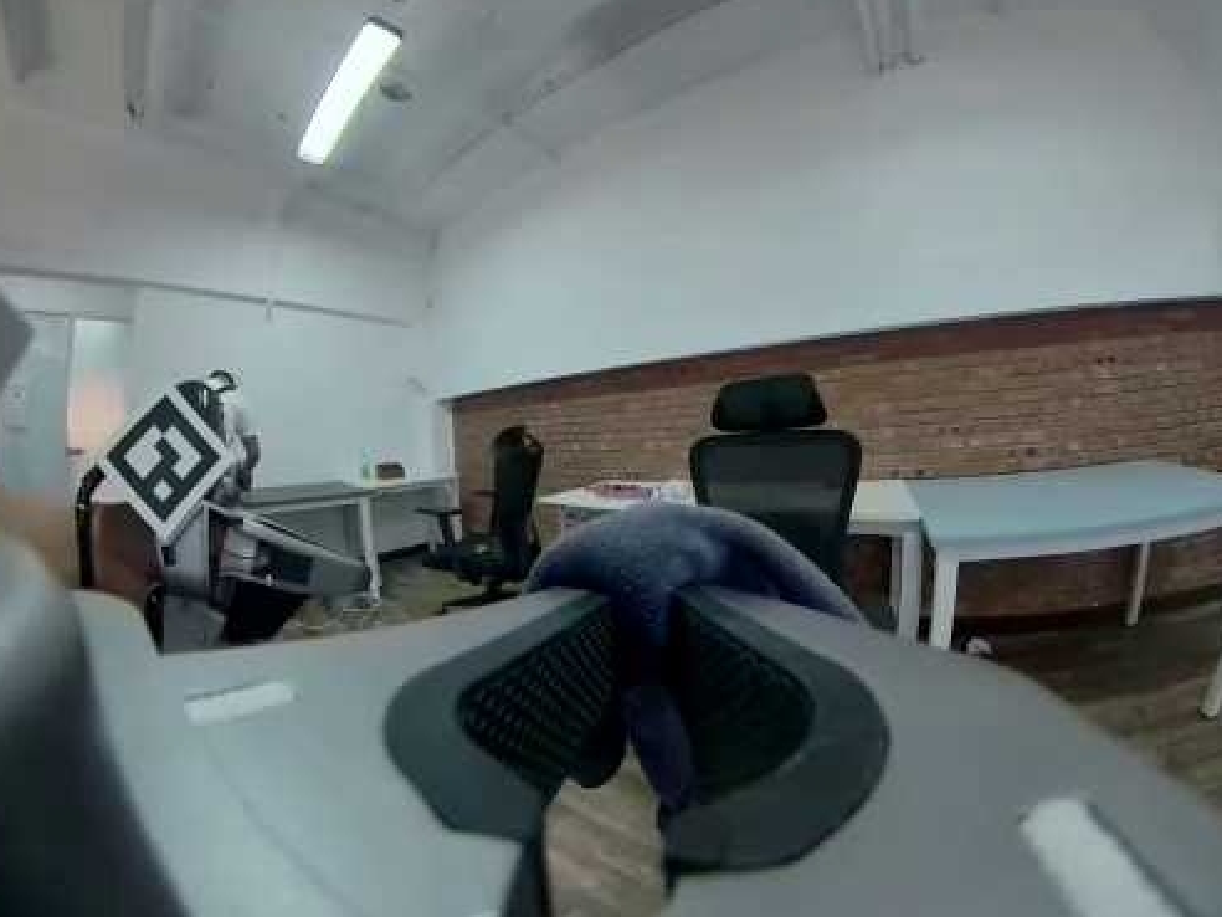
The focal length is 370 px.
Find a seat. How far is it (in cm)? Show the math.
Location: (771, 468)
Endpoints: (711, 415), (853, 497)
Span in pixels = sqrt((853 - 711)^2 + (497 - 415)^2) = 164 px
Actual span ≈ 48.6 cm
Depth = focal length * actual span / span in pixels = 370 * 48.6 / 164 = 109.6 cm
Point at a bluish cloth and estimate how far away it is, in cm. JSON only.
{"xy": [637, 555], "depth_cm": 10.0}
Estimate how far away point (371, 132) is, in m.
1.953
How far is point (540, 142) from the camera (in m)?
2.280
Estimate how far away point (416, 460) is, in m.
3.065
